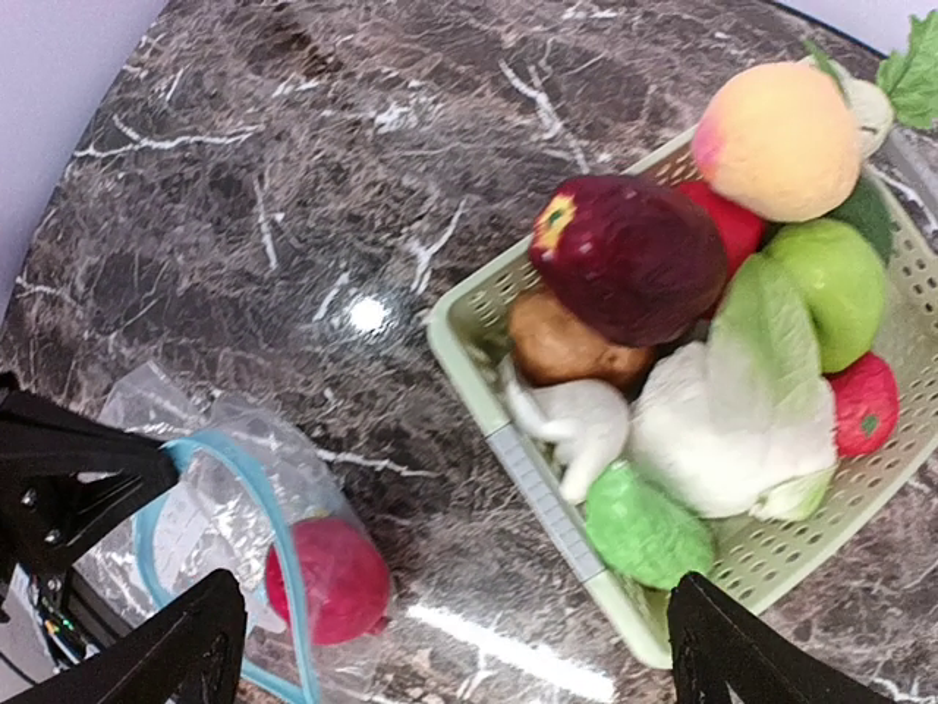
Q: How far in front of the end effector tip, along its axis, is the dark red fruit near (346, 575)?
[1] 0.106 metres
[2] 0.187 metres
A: [1]
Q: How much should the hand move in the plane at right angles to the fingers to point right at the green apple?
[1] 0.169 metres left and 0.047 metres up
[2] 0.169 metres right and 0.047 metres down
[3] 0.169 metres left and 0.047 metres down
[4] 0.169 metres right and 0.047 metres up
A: [4]
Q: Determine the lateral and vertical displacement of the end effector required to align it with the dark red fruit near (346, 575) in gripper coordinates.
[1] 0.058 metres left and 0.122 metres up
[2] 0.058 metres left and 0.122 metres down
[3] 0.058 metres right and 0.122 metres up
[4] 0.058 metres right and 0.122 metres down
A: [2]
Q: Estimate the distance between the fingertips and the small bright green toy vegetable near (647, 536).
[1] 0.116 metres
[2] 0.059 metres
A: [1]
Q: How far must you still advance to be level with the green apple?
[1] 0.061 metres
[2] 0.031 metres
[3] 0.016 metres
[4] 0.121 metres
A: [4]
